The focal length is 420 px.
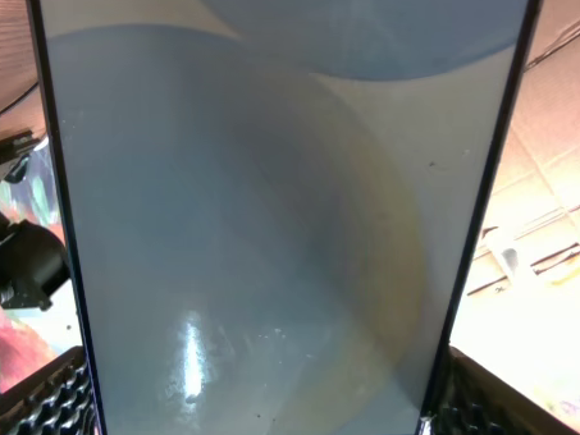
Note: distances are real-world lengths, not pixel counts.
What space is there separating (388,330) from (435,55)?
5.2 cm

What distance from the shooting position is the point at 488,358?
1.05m

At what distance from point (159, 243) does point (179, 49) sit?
0.03 meters

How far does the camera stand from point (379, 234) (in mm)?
80

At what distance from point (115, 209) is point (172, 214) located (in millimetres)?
10

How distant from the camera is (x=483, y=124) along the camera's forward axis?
0.242ft

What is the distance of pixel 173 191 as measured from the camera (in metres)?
0.07

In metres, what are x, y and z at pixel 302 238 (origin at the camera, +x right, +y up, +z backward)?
(0.002, -0.004, -0.079)

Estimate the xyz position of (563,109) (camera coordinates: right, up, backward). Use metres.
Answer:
(0.512, 0.203, -0.834)

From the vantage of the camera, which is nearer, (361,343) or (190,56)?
(190,56)

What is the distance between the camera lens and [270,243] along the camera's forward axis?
79 millimetres

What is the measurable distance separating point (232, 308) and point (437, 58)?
58 millimetres

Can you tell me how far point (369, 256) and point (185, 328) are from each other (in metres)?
0.04

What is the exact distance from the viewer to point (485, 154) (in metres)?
0.08

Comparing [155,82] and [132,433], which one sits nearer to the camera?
[155,82]

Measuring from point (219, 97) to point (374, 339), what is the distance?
0.06 metres

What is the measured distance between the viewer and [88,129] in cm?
6.8

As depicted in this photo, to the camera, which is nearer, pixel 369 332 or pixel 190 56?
pixel 190 56

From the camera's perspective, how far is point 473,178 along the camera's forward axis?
3.03 inches

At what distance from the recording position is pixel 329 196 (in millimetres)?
77

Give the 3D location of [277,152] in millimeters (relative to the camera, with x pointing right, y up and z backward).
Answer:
(-2, 11, -73)
